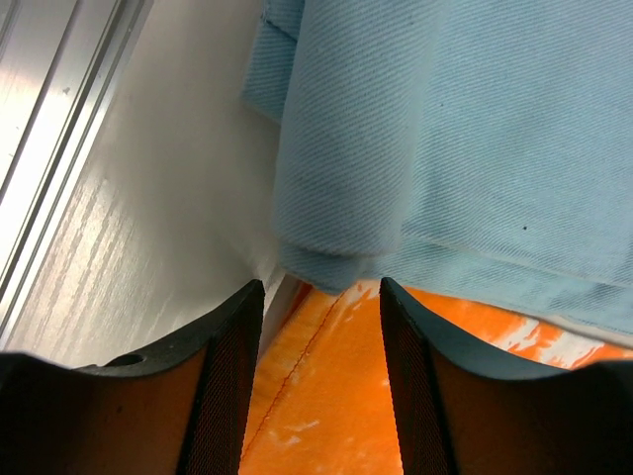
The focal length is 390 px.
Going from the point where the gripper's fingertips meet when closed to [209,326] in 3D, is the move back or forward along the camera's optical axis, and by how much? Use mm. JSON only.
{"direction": "back", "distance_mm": 53}

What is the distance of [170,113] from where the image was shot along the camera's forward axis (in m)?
0.124

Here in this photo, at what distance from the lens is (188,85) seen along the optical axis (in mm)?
123

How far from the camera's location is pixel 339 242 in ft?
0.355

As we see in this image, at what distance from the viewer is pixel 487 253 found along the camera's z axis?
153mm

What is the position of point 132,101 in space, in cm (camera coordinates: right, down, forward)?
(-5.9, -4.3, 11.9)

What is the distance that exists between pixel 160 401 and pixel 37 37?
116mm

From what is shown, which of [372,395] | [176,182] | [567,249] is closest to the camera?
[176,182]

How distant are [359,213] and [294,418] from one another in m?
0.118

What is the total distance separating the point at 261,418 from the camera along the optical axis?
0.563 feet

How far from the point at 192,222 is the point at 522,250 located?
12.9 centimetres

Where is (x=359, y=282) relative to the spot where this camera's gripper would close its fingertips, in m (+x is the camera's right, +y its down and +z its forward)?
(0.018, 0.000, 0.018)

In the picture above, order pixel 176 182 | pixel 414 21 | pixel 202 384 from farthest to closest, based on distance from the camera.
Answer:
pixel 176 182, pixel 414 21, pixel 202 384

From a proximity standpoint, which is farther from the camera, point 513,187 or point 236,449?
point 513,187

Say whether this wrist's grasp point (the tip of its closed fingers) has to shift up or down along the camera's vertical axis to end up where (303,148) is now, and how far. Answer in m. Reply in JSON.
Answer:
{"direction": "up", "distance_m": 0.043}

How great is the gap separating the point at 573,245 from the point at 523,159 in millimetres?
55

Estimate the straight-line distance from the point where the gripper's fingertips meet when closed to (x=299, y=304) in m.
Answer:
0.018

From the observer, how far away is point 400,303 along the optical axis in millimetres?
114

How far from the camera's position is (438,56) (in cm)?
12.6

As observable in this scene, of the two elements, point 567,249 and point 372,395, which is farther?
point 372,395

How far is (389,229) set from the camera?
11.3 centimetres

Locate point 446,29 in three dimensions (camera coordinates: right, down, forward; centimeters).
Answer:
(4.0, -6.7, 12.3)

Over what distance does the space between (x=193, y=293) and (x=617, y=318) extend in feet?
0.705

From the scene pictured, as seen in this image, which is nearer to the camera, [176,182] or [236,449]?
[236,449]

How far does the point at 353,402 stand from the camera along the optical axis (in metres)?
0.190

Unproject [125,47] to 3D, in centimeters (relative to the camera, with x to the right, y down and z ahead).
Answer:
(-5.9, -5.7, 11.5)

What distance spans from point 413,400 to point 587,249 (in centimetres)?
12.9
